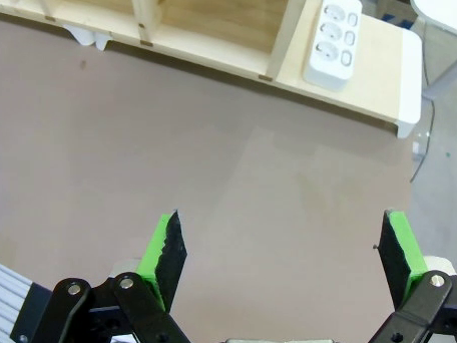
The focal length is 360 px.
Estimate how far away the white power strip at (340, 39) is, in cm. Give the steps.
Real size ≈ 7.0 cm
Edge pixels: (315, 33), (357, 43)
Size in pixels = sqrt((357 - 315)^2 + (43 - 33)^2) = 43 px
Depth = focal length * real size / size in pixels = 360 * 7.0 / 43 = 58.6 cm
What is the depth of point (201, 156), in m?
0.535
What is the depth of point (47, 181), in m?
0.471
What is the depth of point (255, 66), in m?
0.534
